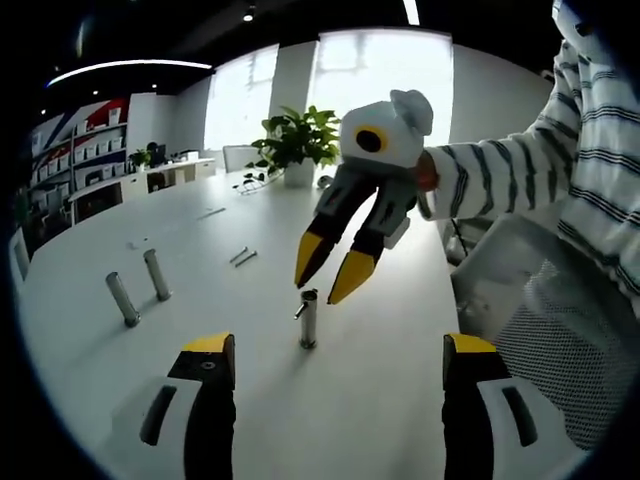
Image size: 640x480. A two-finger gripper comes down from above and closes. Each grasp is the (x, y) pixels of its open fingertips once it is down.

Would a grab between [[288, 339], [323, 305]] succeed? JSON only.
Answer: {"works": true}

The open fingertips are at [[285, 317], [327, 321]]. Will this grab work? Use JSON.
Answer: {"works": true}

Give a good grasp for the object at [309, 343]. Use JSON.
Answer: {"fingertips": [[290, 311], [326, 328]]}

